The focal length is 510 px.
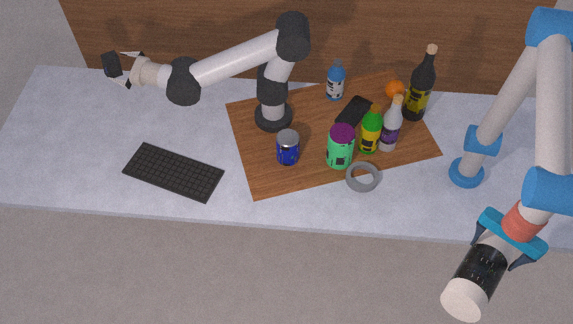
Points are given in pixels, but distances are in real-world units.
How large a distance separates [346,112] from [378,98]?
141mm

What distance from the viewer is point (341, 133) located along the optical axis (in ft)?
4.99

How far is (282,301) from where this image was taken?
7.070 ft

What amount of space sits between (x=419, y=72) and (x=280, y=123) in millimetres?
474

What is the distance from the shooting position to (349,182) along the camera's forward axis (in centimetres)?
157.0

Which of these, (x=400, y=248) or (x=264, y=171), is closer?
(x=264, y=171)

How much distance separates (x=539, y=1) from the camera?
6.067 feet

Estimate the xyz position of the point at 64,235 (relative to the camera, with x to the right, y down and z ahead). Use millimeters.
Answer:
(-1027, 342, 2338)

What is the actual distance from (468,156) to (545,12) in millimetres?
574

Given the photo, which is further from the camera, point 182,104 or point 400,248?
point 400,248

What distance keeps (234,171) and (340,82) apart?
1.560 feet

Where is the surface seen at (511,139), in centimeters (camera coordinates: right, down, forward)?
(75.4, -7.6, 169.6)

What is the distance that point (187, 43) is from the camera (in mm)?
2176

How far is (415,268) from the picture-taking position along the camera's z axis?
224.2 centimetres

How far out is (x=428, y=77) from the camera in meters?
1.58

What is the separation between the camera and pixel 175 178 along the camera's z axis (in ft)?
5.20

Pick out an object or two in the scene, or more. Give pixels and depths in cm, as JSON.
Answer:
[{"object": "bottle", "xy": [391, 125], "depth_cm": 155.4}, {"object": "keyboard", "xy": [173, 172], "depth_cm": 160.0}, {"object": "can", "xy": [288, 147], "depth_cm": 154.5}]

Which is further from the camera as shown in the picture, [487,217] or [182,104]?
[182,104]
